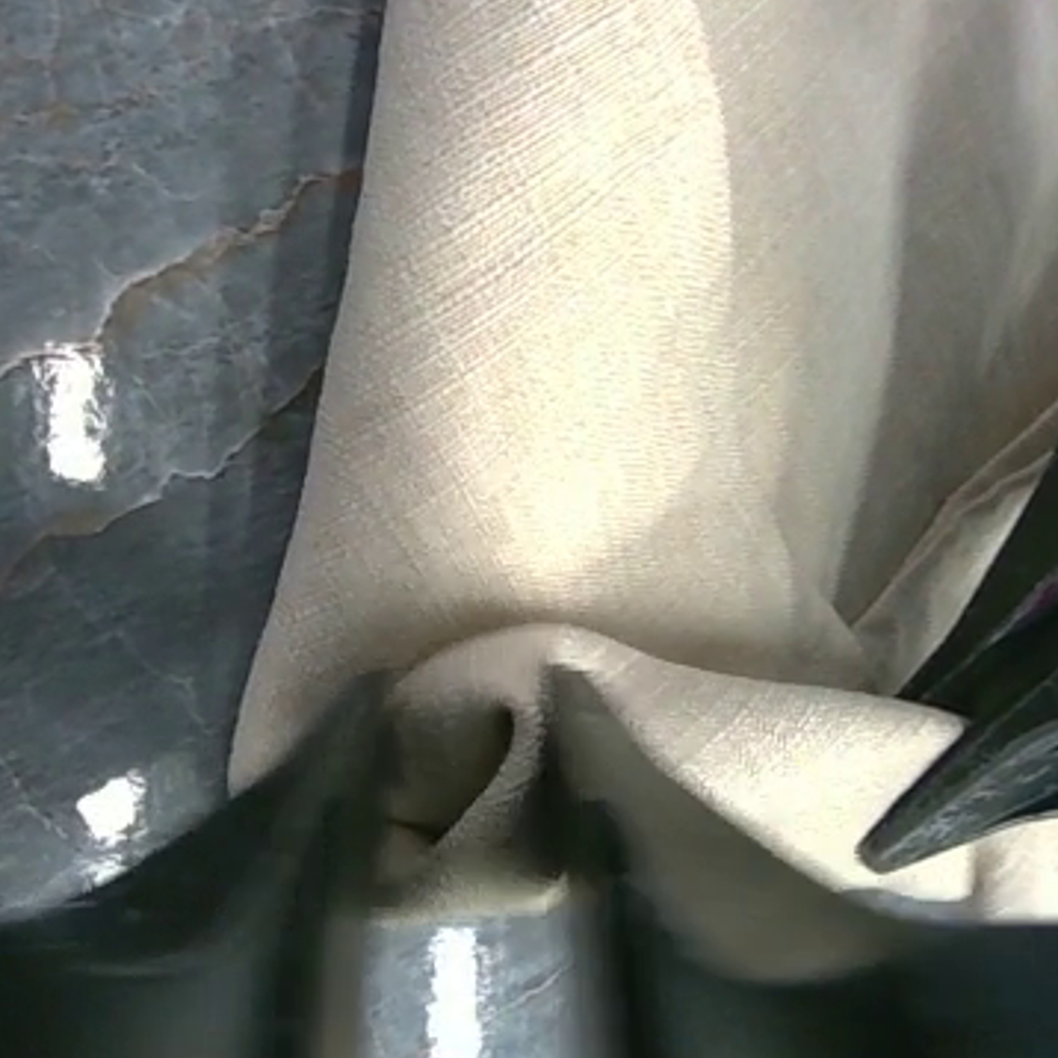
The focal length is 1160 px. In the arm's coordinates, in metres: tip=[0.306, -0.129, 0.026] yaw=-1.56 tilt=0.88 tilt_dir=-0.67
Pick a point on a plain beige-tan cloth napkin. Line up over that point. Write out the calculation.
Plain beige-tan cloth napkin: pixel (775, 155)
Spot straight below the gripper: (468, 701)
Offset right in the picture ≈ 0.068 m
Offset up in the picture ≈ 0.071 m
Picture right, in the arm's axes = (cos(yaw), sin(yaw)) = (cos(-1.56), sin(-1.56)) = (0.011, -1.000)
Picture up, in the arm's axes = (-sin(yaw), cos(yaw)) = (1.000, 0.011)
Move = offset right × picture right + offset up × picture up = 0.068 × (0.011, -1.000) + 0.071 × (1.000, 0.011) = (0.072, -0.067) m
Goal = tip + move = (0.306, -0.129) + (0.072, -0.067) = (0.378, -0.196) m
Distance to move = √(0.072² + (-0.067)²) = 0.098 m
Already lined up (within 0.02 m)? 0.098 ≥ 0.02, so no
